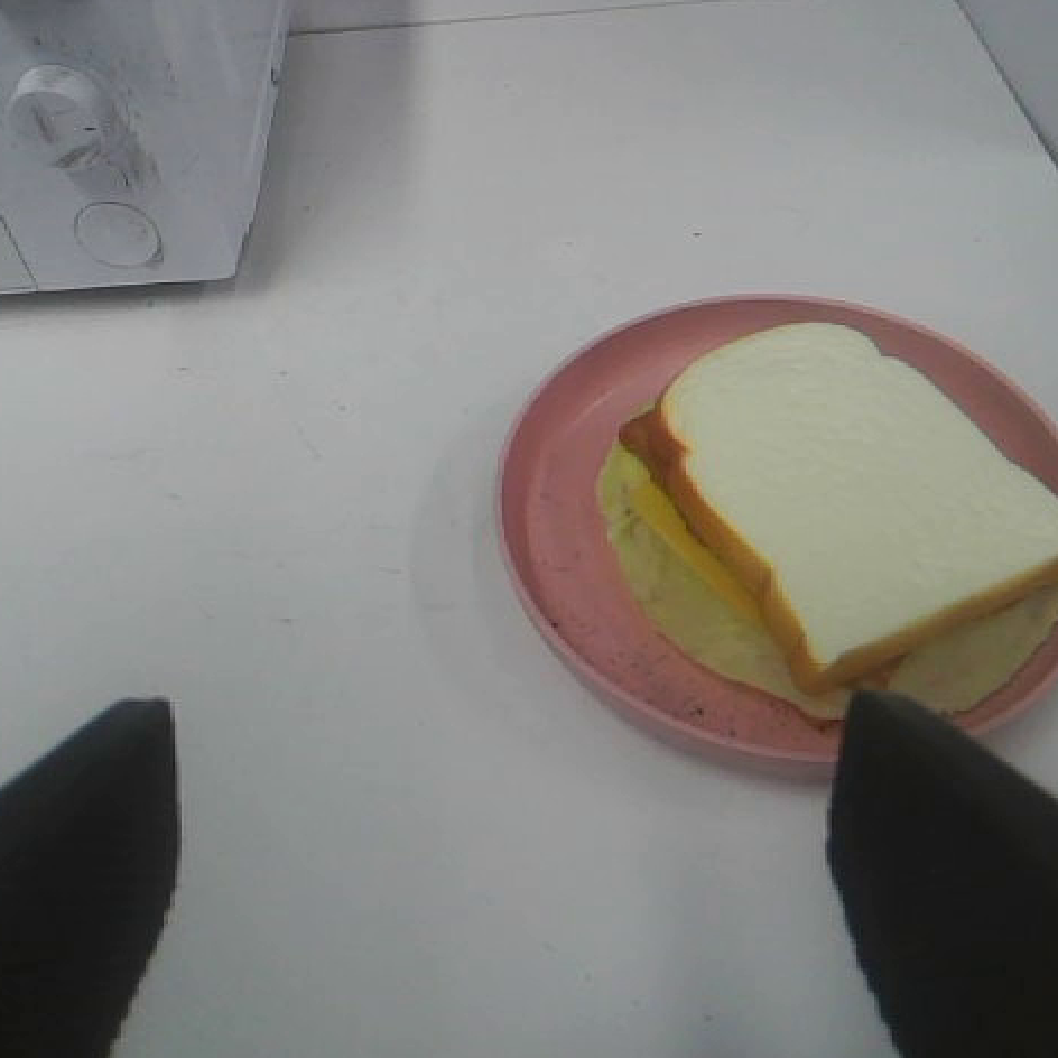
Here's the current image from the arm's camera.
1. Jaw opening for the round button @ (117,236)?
3.5cm
